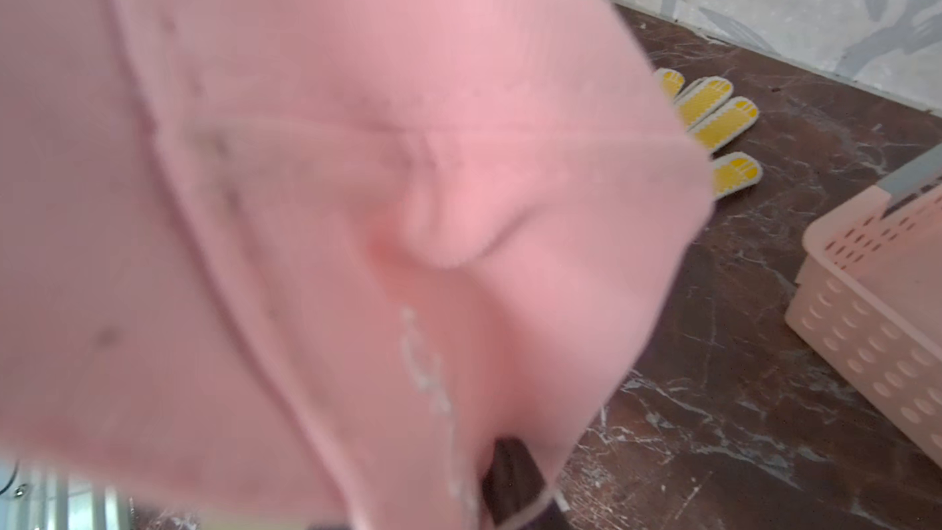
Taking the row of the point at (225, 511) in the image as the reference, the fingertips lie above it.
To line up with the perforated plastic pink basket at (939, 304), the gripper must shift right.
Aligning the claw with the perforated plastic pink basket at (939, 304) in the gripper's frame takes 12.9 inches right and 3.9 inches down.
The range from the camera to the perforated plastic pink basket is 11.5 inches.
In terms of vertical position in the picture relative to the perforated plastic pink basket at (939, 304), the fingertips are further down.
